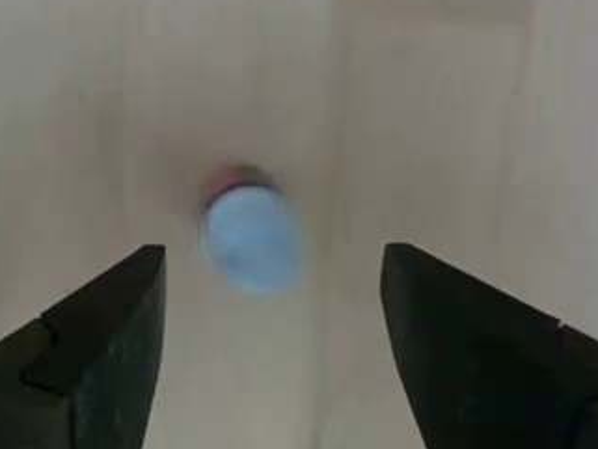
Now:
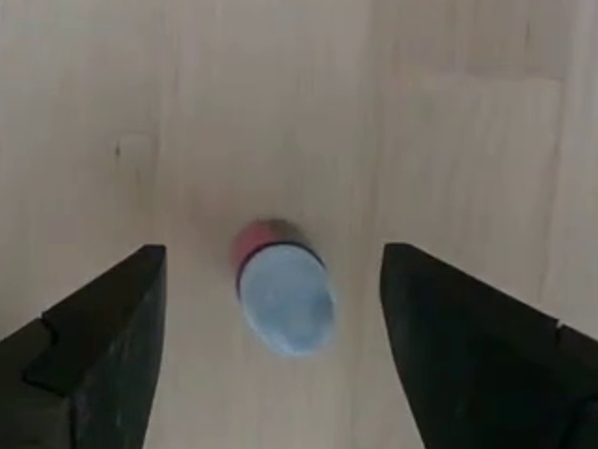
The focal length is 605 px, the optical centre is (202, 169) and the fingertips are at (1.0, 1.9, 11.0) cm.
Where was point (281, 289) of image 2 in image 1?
[247, 229]
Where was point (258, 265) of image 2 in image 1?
[223, 207]
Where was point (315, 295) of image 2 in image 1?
[280, 233]
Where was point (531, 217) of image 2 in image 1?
[488, 161]
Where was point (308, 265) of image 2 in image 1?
[273, 205]
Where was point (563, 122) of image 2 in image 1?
[521, 67]
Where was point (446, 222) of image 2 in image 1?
[406, 167]
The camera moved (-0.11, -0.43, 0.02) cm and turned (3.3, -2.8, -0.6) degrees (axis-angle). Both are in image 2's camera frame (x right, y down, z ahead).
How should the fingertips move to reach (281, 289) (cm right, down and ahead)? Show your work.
Same point in image 1: (247, 229)
Lens distortion: small
With the camera's turn undone = (247, 229) rotated by (-3.3, 2.8, 0.6) degrees = (276, 265)
Shift in y = 265 - 289 = -24 px
Pixels from centre = 265 - 169 = 96 px
Depth = (focal length · move down - pixels from centre · move ahead) / shift = (605 · (-0.43) - 96 · 0.02) / (-24) = (-260.15 - 1.92) / (-24) = -262.07 / (-24) = 10.9 cm
Right of the camera = (x - centre x) · depth / focal length = (281 - 202) · 10.9 / 605 = 1.4 cm
Down from the camera = (y - centre y) · depth / focal length = (289 - 169) · 10.9 / 605 = 2.2 cm
Offset = (right, down, depth) - fingertips = (1.4, 2.2, 10.9) - (1.0, 1.9, 11.0) = (0.4, 0.3, -0.1) cm
If I closed now, would that point be between the fingertips? yes
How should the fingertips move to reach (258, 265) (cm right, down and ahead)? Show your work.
Same point in image 1: (223, 207)
Lens distortion: small
With the camera's turn undone = (223, 207) rotated by (-3.3, 2.8, 0.6) degrees = (252, 243)
Shift in y = 243 - 265 = -22 px
Pixels from centre = 243 - 169 = 74 px
Depth = (focal length · move down - pixels from centre · move ahead) / shift = (605 · (-0.43) - 74 · 0.02) / (-22) = (-260.15 - 1.48) / (-22) = -261.63 / (-22) = 11.9 cm
Right of the camera = (x - centre x) · depth / focal length = (258 - 202) · 11.9 / 605 = 1.1 cm
Down from the camera = (y - centre y) · depth / focal length = (265 - 169) · 11.9 / 605 = 1.9 cm
Offset = (right, down, depth) - fingertips = (1.1, 1.9, 11.9) - (1.0, 1.9, 11.0) = (0.1, 0.0, 0.9) cm
If I closed now, would that point be between the fingertips? maybe
